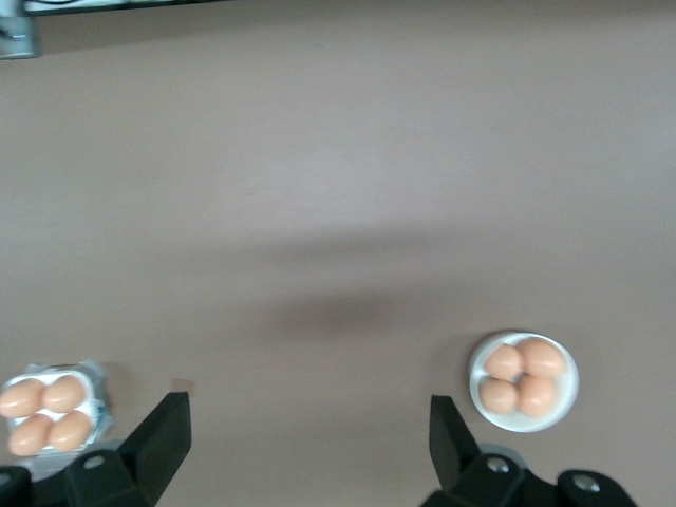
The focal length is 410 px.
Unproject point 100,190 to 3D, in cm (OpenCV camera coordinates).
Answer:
(-29.0, -7.8, 49.1)

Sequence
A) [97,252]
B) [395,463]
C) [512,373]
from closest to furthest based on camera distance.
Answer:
1. [512,373]
2. [97,252]
3. [395,463]

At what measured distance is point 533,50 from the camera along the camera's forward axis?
0.474m

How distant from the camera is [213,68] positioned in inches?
18.72

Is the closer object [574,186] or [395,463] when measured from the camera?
[574,186]

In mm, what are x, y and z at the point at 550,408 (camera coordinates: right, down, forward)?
(247, 180, 477)

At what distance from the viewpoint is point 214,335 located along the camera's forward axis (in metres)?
0.513

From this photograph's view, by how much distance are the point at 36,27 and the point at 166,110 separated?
17.3 centimetres

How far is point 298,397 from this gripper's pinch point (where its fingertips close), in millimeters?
382

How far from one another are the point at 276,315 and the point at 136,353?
0.607ft

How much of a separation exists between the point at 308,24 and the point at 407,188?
221 mm

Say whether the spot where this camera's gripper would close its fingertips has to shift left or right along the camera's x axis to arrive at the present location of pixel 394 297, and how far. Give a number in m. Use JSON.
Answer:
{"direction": "right", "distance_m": 0.078}

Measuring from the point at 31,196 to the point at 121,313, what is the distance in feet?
0.581

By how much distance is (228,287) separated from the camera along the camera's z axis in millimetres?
506

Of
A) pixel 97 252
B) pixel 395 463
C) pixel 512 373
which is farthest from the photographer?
pixel 395 463

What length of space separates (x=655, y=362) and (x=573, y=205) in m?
0.233

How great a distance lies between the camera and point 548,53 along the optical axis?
0.474m

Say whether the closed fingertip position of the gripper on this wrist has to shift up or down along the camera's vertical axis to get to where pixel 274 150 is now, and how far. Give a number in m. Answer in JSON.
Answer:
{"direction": "up", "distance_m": 0.184}

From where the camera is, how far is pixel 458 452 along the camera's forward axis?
0.113 m

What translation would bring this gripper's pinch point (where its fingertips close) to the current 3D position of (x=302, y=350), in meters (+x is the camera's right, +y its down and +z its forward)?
(-0.037, 0.060, 0.352)

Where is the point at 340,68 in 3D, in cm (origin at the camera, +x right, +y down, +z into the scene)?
(0.0, -21.9, 47.6)

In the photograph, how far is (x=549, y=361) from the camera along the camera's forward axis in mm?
465

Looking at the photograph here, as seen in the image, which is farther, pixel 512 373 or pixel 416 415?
pixel 416 415

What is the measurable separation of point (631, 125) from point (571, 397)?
346mm

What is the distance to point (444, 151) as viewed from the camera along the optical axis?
48.7 cm

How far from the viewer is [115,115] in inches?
18.95
